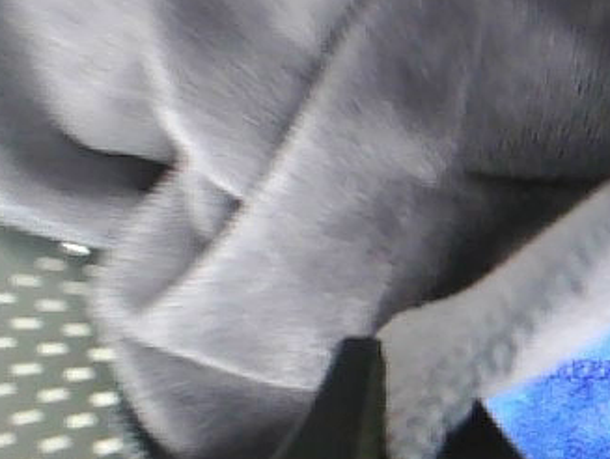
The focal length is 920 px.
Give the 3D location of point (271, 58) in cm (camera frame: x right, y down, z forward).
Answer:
(-0.7, -3.6, 19.6)

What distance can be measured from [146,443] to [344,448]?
0.195m

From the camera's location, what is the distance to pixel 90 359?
0.282 metres

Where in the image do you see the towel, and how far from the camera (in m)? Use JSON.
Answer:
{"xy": [411, 0], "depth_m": 0.183}

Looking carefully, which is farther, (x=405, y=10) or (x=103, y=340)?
(x=103, y=340)

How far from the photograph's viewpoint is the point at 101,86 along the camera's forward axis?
0.235 m

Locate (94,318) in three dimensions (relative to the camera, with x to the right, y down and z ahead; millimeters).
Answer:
(-64, 27, 291)

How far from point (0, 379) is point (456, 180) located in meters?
0.142

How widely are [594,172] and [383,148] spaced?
4.5 cm

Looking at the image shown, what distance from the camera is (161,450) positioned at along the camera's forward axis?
275 mm

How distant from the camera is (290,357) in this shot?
0.802 feet

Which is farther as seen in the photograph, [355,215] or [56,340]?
[56,340]

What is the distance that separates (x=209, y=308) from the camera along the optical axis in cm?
22.9

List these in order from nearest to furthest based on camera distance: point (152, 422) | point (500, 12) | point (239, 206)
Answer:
point (500, 12) → point (239, 206) → point (152, 422)

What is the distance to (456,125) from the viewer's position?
194 mm

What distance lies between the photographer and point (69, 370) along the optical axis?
277mm

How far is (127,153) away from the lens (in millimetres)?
252

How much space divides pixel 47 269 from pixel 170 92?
118mm
